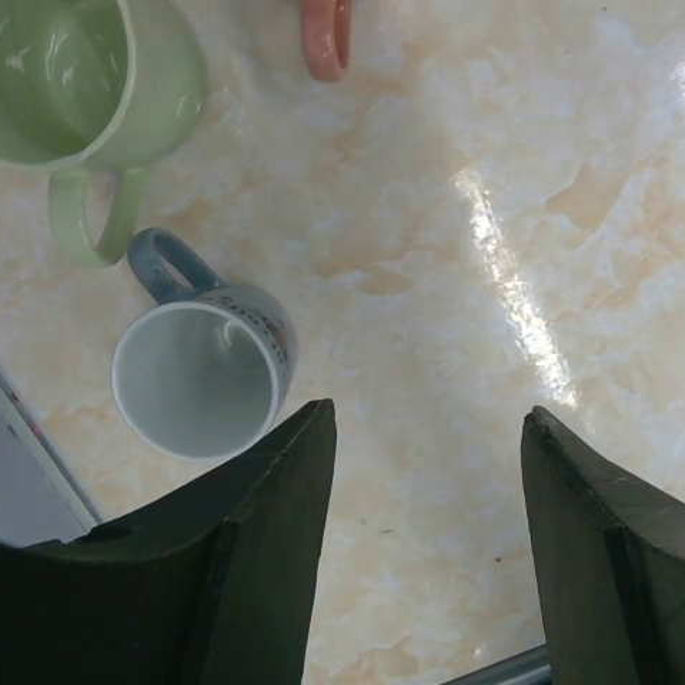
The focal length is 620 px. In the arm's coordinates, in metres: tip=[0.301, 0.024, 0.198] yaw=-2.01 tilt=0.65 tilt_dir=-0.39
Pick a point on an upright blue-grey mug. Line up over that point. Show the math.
Upright blue-grey mug: at (204, 378)
Spot straight below the gripper: (435, 302)
Error right in the image ~ -0.108 m
Error up in the image ~ -0.030 m
Image right, in the arm's axes = (cos(yaw), sin(yaw)) = (cos(-2.01), sin(-2.01)) = (-0.425, -0.905)
Image up, in the arm's axes = (-sin(yaw), cos(yaw)) = (0.905, -0.425)
Move = error right * image right + error up * image up = -0.108 * (-0.425, -0.905) + (-0.030) * (0.905, -0.425) = (0.019, 0.110) m
Target = tip + move = (0.301, 0.024) + (0.019, 0.110) = (0.320, 0.134) m
Length of the move = sqrt(0.019**2 + 0.110**2) = 0.112 m
Already lined up (within 0.02 m)? 0.112 >= 0.02, so no
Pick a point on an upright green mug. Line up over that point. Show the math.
Upright green mug: at (50, 72)
Spot straight below the gripper: (435, 302)
Error right in the image ~ -0.189 m
Error up in the image ~ 0.115 m
Image right, in the arm's axes = (cos(yaw), sin(yaw)) = (cos(-2.01), sin(-2.01)) = (-0.425, -0.905)
Image up, in the arm's axes = (-sin(yaw), cos(yaw)) = (0.905, -0.425)
Move = error right * image right + error up * image up = -0.189 * (-0.425, -0.905) + 0.115 * (0.905, -0.425) = (0.184, 0.122) m
Target = tip + move = (0.301, 0.024) + (0.184, 0.122) = (0.485, 0.146) m
Length of the move = sqrt(0.184**2 + 0.122**2) = 0.221 m
Already lined up (within 0.02 m)? 0.221 >= 0.02, so no
